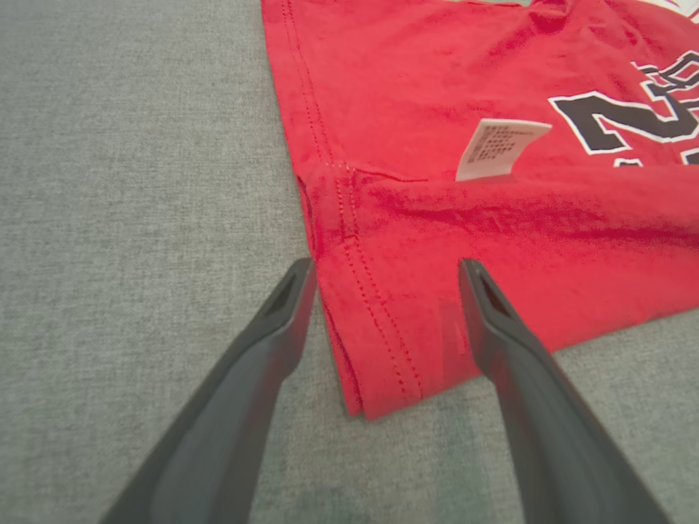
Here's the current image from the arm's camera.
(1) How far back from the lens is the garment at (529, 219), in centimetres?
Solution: 13.6
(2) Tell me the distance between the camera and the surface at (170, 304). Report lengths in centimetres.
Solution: 12.0
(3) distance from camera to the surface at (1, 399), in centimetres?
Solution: 10.5
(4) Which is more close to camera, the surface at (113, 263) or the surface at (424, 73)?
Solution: surface at (113, 263)
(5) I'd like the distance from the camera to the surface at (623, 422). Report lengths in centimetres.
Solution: 11.3
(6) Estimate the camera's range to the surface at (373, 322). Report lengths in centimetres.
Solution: 11.7
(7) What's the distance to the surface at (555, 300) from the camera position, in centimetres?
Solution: 12.7
